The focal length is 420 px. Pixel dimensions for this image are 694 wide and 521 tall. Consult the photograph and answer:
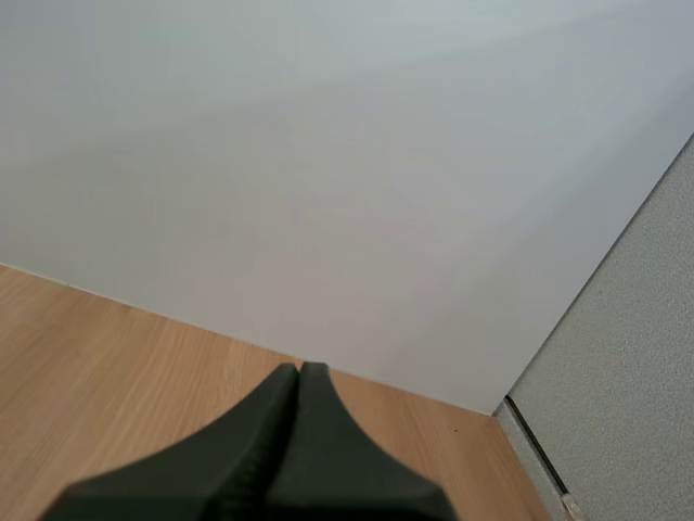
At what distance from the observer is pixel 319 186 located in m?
0.463

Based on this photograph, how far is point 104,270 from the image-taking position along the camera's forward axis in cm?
49.1

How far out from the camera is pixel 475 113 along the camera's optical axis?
442 millimetres

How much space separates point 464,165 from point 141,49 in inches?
13.57

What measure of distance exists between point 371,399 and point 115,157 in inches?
16.47

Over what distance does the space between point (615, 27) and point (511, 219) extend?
215mm

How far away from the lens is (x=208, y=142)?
17.01 inches

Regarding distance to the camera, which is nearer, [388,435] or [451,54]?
[451,54]

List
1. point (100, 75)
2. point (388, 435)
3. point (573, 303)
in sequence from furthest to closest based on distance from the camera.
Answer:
point (573, 303) → point (388, 435) → point (100, 75)

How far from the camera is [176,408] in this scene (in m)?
0.414

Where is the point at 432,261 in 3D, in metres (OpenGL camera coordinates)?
(0.102, 0.005, -0.520)

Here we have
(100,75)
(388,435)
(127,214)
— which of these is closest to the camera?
(100,75)

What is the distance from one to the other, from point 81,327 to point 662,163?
2.237ft

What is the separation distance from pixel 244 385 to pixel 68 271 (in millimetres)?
247

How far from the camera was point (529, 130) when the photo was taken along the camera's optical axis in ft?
1.494

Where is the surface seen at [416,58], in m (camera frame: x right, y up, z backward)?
(0.066, 0.204, -0.413)

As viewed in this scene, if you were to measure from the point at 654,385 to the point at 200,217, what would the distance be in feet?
1.713

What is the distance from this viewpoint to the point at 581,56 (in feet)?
1.398

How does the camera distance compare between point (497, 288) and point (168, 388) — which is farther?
point (497, 288)

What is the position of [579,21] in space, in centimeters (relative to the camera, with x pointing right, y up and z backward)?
(22.7, 24.1, -41.0)

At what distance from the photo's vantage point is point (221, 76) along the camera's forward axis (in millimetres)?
406

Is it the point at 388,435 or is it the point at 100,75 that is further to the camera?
the point at 388,435

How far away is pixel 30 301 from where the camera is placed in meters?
0.452
